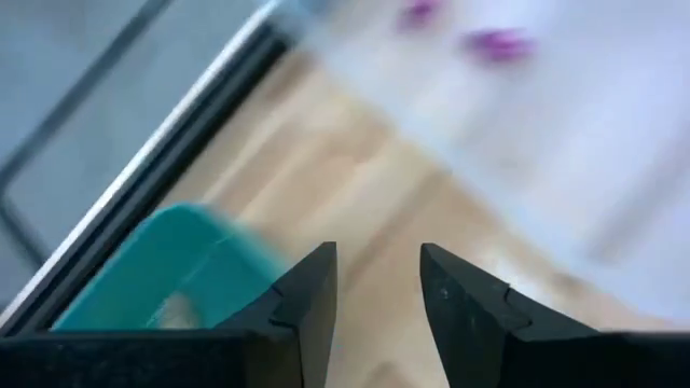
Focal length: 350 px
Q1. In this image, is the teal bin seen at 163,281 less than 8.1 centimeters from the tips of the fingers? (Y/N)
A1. N

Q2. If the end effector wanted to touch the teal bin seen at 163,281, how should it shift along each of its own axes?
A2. left: 12.8 centimeters, down: 7.1 centimeters, forward: 9.3 centimeters

